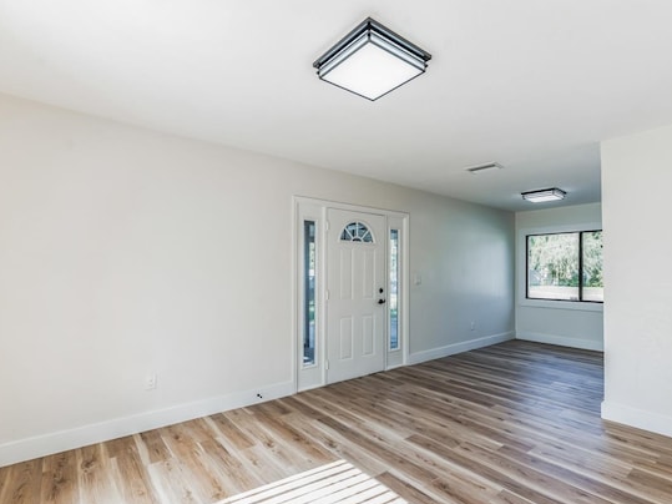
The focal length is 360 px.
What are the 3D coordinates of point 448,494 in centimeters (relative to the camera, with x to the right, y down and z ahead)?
(68, 146, 215)

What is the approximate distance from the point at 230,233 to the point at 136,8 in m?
2.13

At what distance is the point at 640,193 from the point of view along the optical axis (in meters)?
3.05

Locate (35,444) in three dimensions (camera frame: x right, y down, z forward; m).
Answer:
(-2.14, 1.38, 2.68)

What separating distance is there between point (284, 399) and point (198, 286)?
4.87ft

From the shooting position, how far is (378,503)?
2082 mm

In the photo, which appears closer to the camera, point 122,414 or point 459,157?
point 122,414

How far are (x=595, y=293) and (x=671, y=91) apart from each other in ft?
15.3

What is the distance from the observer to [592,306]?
19.6ft

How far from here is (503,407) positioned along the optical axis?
351 centimetres

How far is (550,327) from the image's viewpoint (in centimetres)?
654

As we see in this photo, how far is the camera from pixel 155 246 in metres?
3.21

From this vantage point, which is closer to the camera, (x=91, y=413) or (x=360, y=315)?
(x=91, y=413)

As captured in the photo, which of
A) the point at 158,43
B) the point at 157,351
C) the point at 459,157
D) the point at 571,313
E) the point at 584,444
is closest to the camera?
the point at 158,43

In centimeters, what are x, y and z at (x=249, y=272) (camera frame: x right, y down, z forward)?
(-87, 21, 374)

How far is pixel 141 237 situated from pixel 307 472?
227cm

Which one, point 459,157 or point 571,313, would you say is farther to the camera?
point 571,313

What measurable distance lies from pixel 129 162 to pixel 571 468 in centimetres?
407

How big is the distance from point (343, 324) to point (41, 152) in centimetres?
324

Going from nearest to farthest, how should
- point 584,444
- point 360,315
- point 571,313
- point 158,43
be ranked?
point 158,43 → point 584,444 → point 360,315 → point 571,313

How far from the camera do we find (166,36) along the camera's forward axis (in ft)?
6.33

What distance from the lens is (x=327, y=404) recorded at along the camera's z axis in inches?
144

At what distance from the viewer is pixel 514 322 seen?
706 cm
